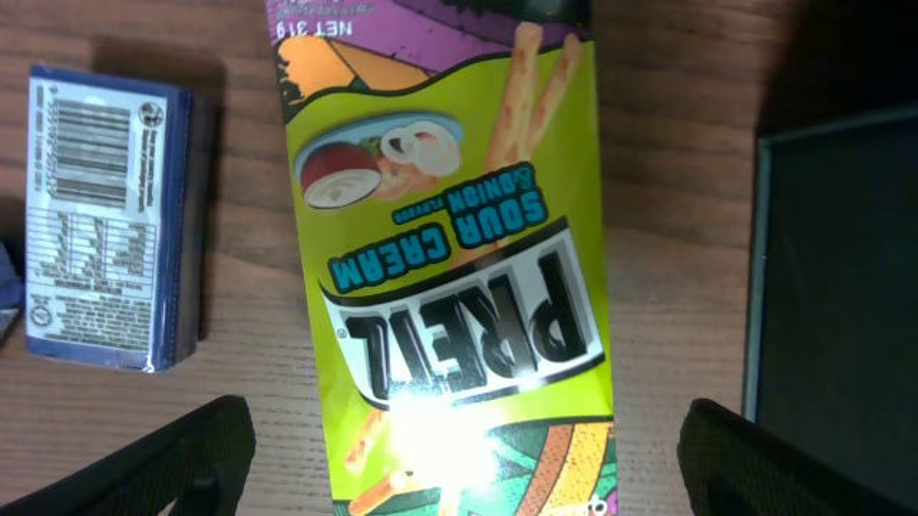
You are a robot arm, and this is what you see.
Operator: How would you describe where the pretzel packet at pixel column 438, row 88 is, relative to the fingers, on all three gripper axes?
Robot: 5 mm left, 61 mm up and 40 mm forward, gripper frame.
